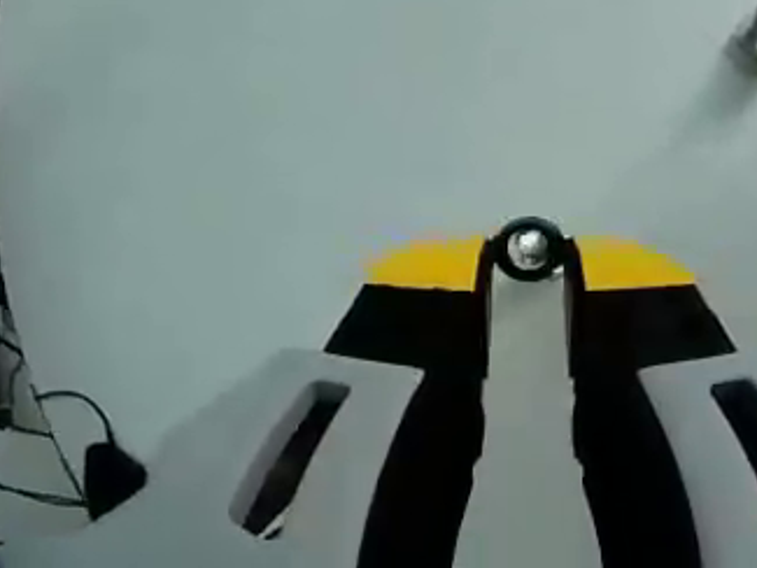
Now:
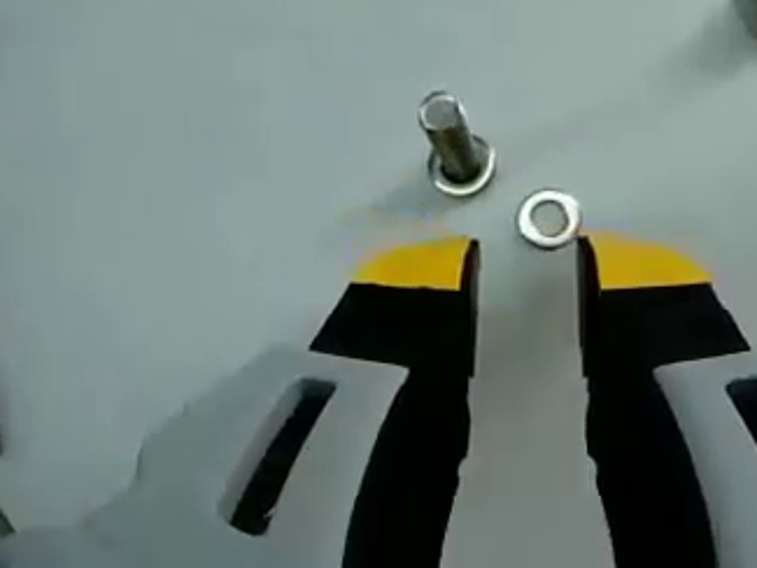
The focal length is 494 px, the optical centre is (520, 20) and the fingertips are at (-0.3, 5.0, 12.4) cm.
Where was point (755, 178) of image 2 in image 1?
out of view
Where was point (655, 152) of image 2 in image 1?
[686, 197]
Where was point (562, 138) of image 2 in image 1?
[600, 205]
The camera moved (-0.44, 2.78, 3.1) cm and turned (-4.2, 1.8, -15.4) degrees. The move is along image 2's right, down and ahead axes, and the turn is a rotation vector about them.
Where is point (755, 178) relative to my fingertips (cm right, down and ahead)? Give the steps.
Same point in image 1: out of view, so can't triangulate
Depth by eye ≈ 15.0 cm
Right of the camera ≈ 8.1 cm
Down from the camera ≈ 5.4 cm
From the fingertips = (right, down, depth) - fingertips = (8.1, 5.4, 15.0) - (-0.3, 5.0, 12.4) = (8.4, 0.4, 2.6) cm
Would closing now pinch that exact spot? no
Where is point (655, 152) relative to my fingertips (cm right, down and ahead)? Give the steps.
Same point in image 1: (686, 197)
Lens distortion: too large to triangulate
Depth by eye ≈ 15.5 cm
Right of the camera ≈ 4.5 cm
Down from the camera ≈ 4.4 cm
From the fingertips = (right, down, depth) - fingertips = (4.5, 4.4, 15.5) - (-0.3, 5.0, 12.4) = (4.8, -0.6, 3.1) cm
Would closing now pinch that exact spot? no
